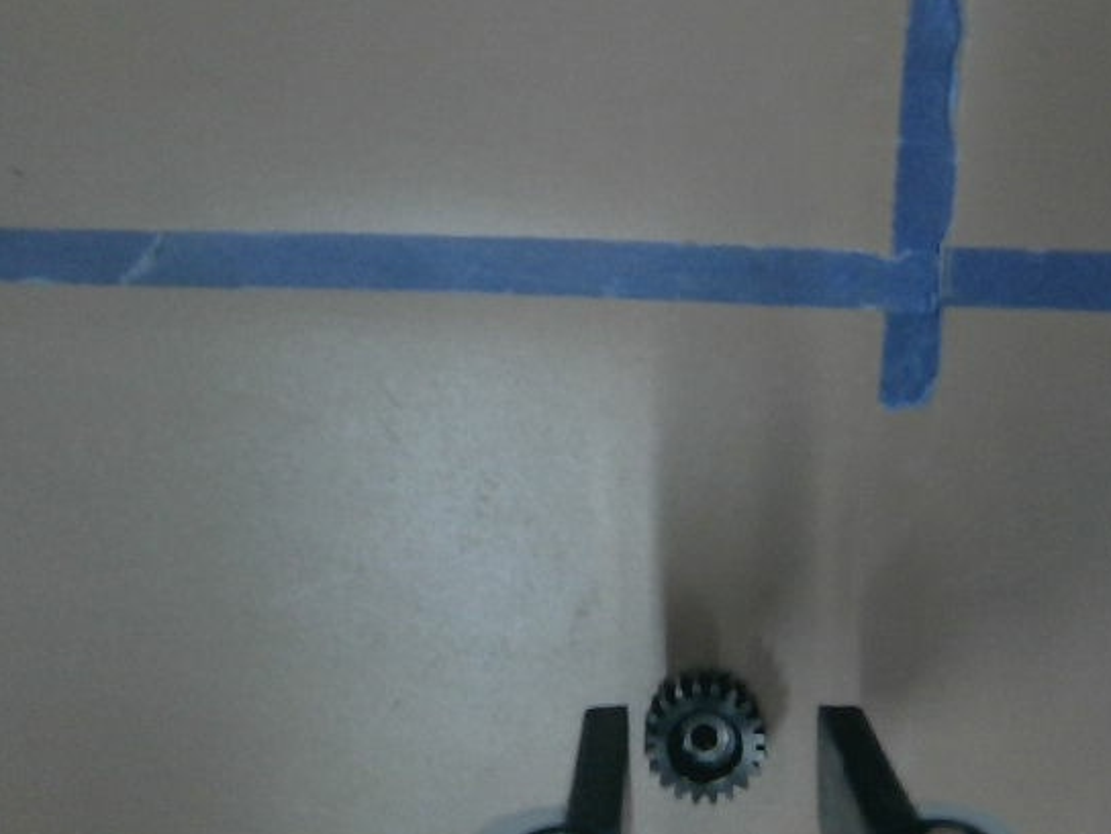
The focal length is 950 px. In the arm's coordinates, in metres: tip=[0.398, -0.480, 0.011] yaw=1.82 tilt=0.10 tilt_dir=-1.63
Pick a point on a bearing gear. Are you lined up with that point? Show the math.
Bearing gear: at (703, 745)
Where the gripper would land: (723, 736)
Error right in the picture ~ -0.004 m
Error up in the picture ~ -0.002 m
Picture right, in the arm's axes = (cos(yaw), sin(yaw)) = (cos(1.82), sin(1.82)) = (-0.247, 0.969)
Picture up, in the arm's axes = (-sin(yaw), cos(yaw)) = (-0.969, -0.247)
Move = error right * picture right + error up * picture up = -0.004 * (-0.247, 0.969) + (-0.002) * (-0.969, -0.247) = (0.003, -0.003) m
Target = tip + move = (0.398, -0.480) + (0.003, -0.003) = (0.401, -0.483) m
Length of the move = sqrt(0.003**2 + (-0.003)**2) = 0.004 m
Lined up (within 0.02 m)? 0.004 < 0.02, so yes
